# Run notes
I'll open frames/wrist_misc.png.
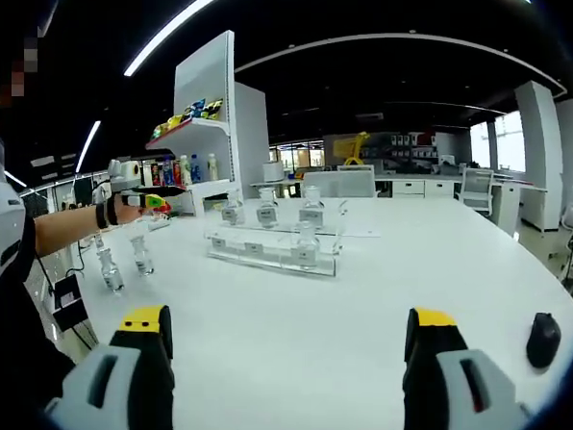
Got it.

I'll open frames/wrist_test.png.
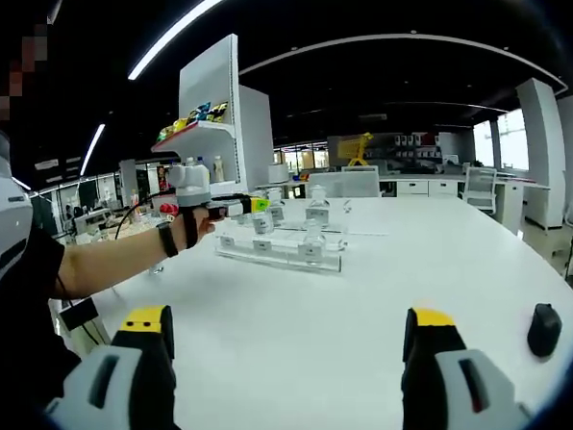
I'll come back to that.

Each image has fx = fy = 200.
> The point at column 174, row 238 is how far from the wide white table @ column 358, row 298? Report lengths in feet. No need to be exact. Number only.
1
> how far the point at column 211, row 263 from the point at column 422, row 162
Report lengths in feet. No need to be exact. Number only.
18
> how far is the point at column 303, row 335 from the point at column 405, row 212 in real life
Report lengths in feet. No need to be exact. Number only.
2
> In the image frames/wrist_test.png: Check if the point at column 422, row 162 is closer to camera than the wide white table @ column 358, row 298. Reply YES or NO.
NO
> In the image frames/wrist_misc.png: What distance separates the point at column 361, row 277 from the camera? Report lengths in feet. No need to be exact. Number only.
1
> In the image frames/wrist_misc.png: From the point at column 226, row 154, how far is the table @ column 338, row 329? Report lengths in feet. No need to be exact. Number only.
4
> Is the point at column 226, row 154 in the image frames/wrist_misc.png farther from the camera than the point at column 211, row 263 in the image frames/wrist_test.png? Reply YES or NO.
YES
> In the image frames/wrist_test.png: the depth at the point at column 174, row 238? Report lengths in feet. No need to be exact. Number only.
1
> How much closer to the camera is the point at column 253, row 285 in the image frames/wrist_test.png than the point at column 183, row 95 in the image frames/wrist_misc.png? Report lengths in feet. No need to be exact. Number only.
3
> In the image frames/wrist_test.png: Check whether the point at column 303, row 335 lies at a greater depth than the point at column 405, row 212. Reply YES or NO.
NO
